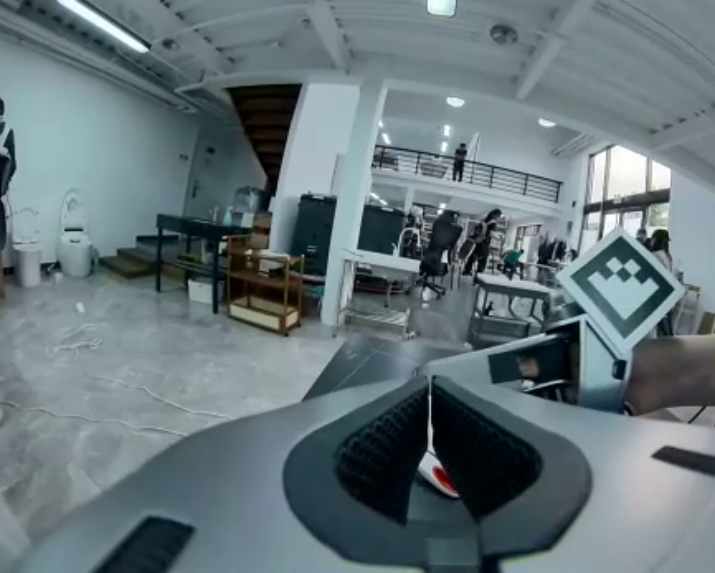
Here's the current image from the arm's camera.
the point at (232, 246) camera distance: 8 feet
the point at (539, 157) camera distance: 11 feet
the point at (532, 28) camera distance: 3 feet
the point at (629, 103) camera distance: 4 feet
the point at (497, 68) camera distance: 5 feet
